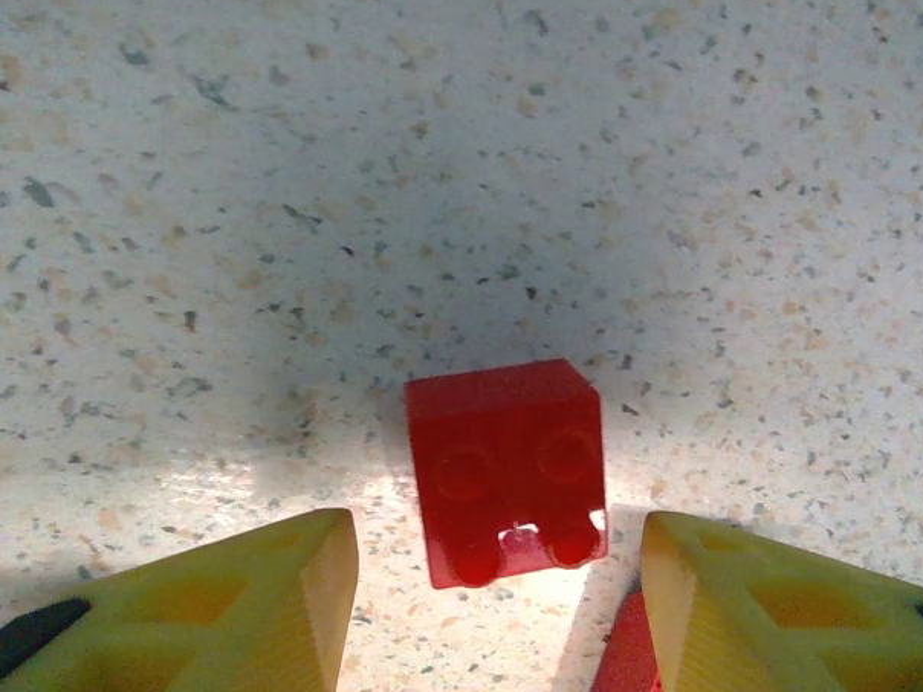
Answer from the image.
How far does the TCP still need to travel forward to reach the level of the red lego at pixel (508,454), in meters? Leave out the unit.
0.007
